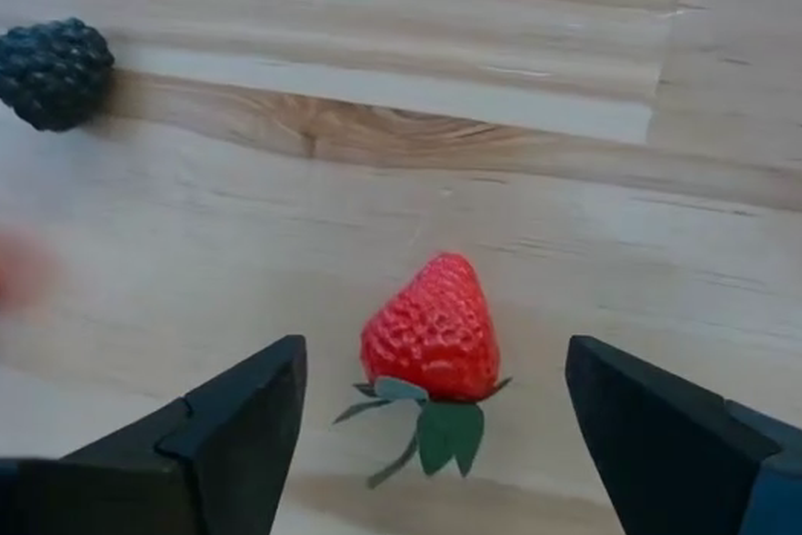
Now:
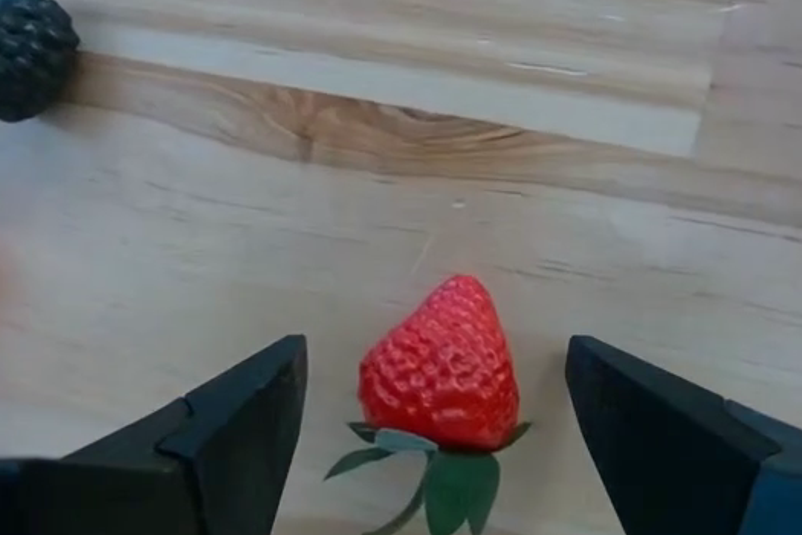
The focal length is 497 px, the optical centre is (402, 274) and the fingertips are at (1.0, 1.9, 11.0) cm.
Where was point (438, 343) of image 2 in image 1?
[426, 307]
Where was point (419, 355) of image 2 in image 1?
[410, 317]
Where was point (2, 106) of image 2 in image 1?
[52, 118]
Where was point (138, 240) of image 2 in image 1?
[166, 232]
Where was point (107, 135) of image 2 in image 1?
[138, 141]
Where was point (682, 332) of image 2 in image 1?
[647, 299]
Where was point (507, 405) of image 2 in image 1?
[488, 358]
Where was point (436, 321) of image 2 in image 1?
[424, 290]
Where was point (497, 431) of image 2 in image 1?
[479, 380]
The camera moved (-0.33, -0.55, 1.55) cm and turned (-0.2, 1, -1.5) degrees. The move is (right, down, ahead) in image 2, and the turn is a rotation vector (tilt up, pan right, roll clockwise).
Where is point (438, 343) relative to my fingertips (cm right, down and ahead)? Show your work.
Match in image 1: (426, 307)
Lens distortion: small
Corrected for the turn = (426, 307) rotated by (0.2, -1, 1.5) degrees = (416, 306)
Shift in y = 306 - 343 = -37 px
Pixels from centre = 306 - 274 = 32 px
Depth = (focal length * move down - pixels from centre * move ahead) / shift = (497 * (-0.55) - 32 * 1.55) / (-37) = (-273.35 - 49.6) / (-37) = -322.95 / (-37) = 8.7 cm
Right of the camera = (x - centre x) * depth / focal length = (438 - 402) * 8.7 / 497 = 0.6 cm
Down from the camera = (y - centre y) * depth / focal length = (343 - 274) * 8.7 / 497 = 1.2 cm
Offset = (right, down, depth) - fingertips = (0.6, 1.2, 8.7) - (1.0, 1.9, 11.0) = (-0.4, -0.7, -2.3) cm
Between the fingers? maybe
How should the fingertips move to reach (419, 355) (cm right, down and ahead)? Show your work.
Match in image 1: (410, 317)
Lens distortion: small
Corrected for the turn = (410, 317) rotated by (0.2, -1, 1.5) degrees = (400, 315)
Shift in y = 315 - 355 = -40 px
Pixels from centre = 315 - 274 = 41 px
Depth = (focal length * move down - pixels from centre * move ahead) / shift = (497 * (-0.55) - 41 * 1.55) / (-40) = (-273.35 - 63.55) / (-40) = -336.9 / (-40) = 8.4 cm
Right of the camera = (x - centre x) * depth / focal length = (419 - 402) * 8.4 / 497 = 0.3 cm
Down from the camera = (y - centre y) * depth / focal length = (355 - 274) * 8.4 / 497 = 1.4 cm
Offset = (right, down, depth) - fingertips = (0.3, 1.4, 8.4) - (1.0, 1.9, 11.0) = (-0.7, -0.5, -2.6) cm
Between the fingers? maybe
